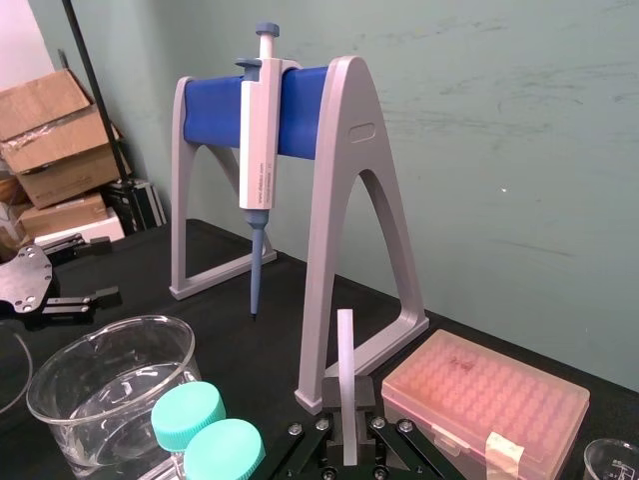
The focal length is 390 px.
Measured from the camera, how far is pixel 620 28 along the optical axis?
45.5cm

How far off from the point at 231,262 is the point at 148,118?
1.16m

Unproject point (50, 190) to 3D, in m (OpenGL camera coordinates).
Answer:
(-1.129, 0.231, -1.611)

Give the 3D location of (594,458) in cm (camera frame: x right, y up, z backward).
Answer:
(16.2, -12.7, -23.3)

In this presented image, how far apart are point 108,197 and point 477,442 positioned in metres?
1.87

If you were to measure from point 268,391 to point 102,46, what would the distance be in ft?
5.60

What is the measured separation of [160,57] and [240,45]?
18.00 inches

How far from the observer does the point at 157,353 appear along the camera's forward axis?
0.935 ft

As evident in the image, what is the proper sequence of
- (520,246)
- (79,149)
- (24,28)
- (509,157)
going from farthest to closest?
1. (24,28)
2. (79,149)
3. (520,246)
4. (509,157)

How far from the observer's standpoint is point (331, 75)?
272 millimetres

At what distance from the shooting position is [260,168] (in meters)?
0.33

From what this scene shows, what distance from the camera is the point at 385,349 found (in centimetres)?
38.2

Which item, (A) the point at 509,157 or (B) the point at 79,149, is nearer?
(A) the point at 509,157

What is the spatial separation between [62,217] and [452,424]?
1756mm

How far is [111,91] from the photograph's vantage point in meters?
1.65

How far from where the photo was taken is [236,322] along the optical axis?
47.4 centimetres

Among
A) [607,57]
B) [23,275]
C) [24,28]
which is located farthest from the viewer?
[24,28]

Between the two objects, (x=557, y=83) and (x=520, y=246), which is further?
(x=520, y=246)

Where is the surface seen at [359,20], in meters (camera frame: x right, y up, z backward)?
(0.065, 0.399, -0.691)

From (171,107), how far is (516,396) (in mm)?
1365

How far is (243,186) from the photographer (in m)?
0.33

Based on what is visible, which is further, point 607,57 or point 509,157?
point 509,157

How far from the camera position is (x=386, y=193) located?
329 millimetres
